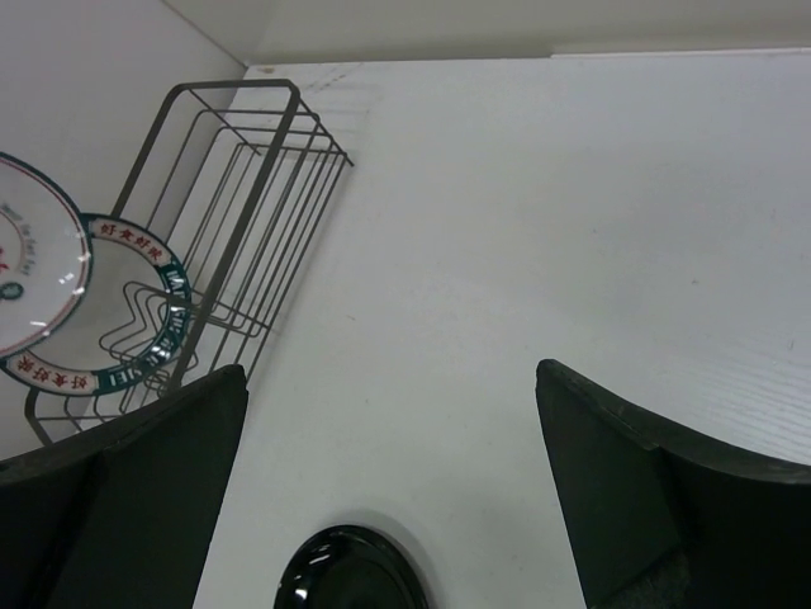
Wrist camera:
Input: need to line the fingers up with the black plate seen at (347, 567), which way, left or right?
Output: Left
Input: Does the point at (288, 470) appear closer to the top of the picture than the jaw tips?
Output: No
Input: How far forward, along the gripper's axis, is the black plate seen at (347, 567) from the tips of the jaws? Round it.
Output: 1 cm
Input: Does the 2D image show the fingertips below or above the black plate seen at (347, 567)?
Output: Above
